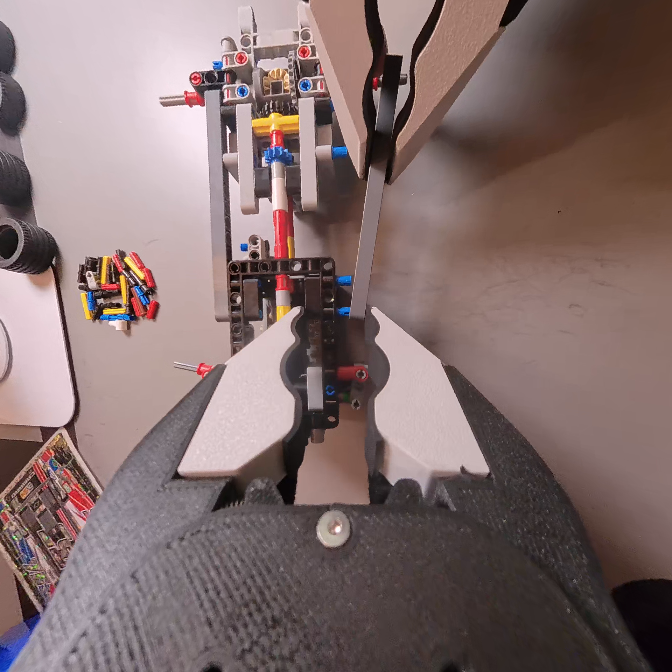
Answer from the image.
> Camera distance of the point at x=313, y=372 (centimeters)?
14.0
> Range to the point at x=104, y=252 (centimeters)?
23.8
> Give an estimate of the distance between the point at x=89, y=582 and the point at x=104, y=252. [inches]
10.6
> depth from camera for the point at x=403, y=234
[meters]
0.176
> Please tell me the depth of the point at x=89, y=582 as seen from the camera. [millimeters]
47
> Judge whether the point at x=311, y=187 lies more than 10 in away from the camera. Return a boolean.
False
